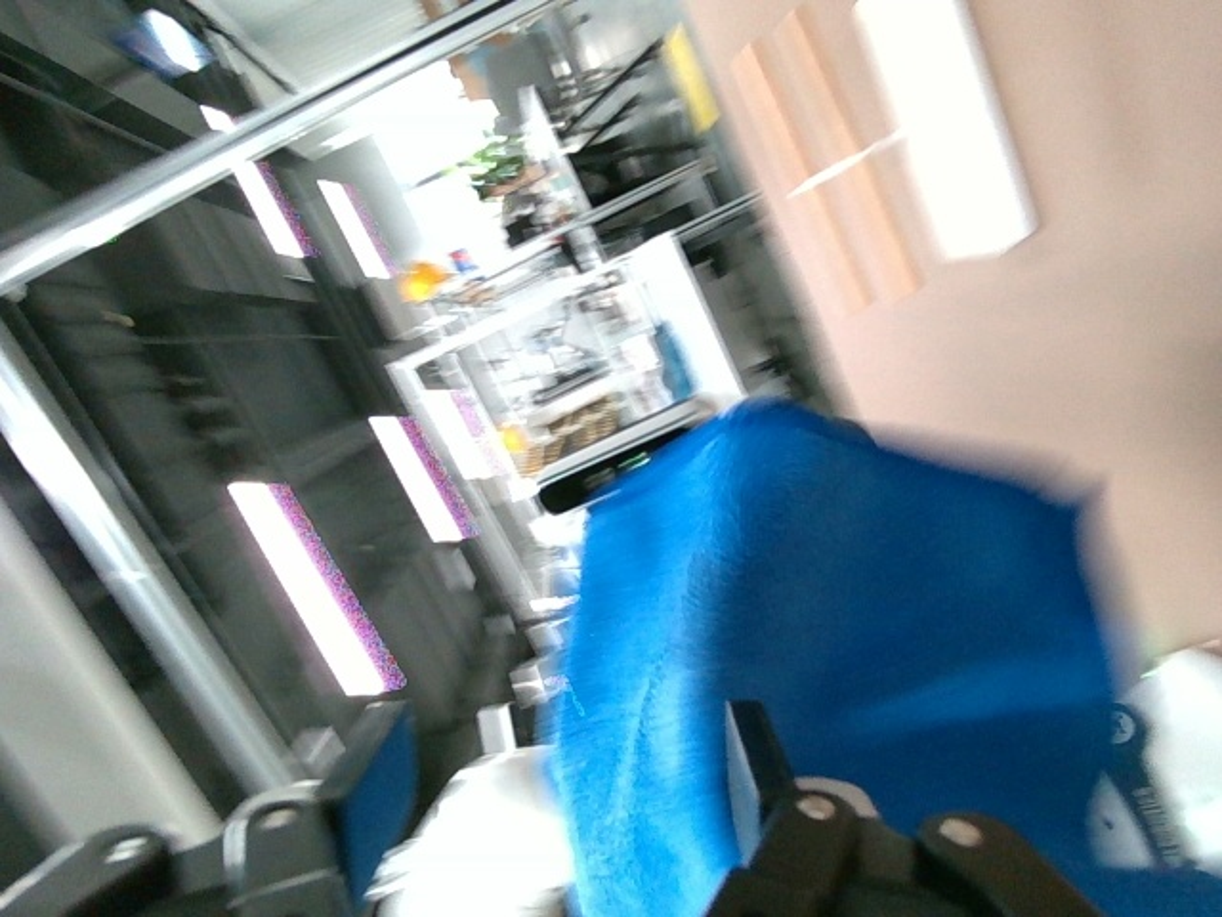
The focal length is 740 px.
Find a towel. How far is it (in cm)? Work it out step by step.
Location: (841, 631)
Edges: (564, 658), (1114, 658)
Size in pixels = 1114 − 564 = 550 px
Physical size ≈ 15.6 cm
Distance from the camera = focal length × physical size / size in pixels = 740 × 15.6 / 550 = 21.0 cm
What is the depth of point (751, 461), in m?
0.213
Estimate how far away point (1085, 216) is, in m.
0.535
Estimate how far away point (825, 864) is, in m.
0.097
